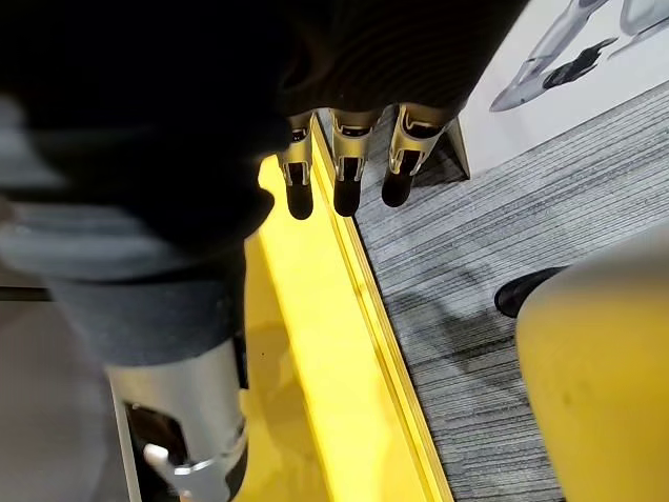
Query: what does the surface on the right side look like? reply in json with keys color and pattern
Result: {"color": "grey", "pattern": "thin dark streaks"}
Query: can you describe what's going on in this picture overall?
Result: a black and metallic robot hand reaches in from the top and left of the view, with its dark fingertips pointing down. below it there's a long bright yellow piece lying beside a grey streaky surface. a blurry yellow object fills the lower right, and a white panel with a printed picture sits in the top right corner.
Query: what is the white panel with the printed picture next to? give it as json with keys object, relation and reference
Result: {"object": "white panel with a printed picture", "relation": "next to", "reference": "grey streaky surface"}
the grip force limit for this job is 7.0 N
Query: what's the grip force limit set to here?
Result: the grip force limit is 7.0 N.
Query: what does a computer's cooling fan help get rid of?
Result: excess heat
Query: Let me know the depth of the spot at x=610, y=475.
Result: 13.2 centimeters
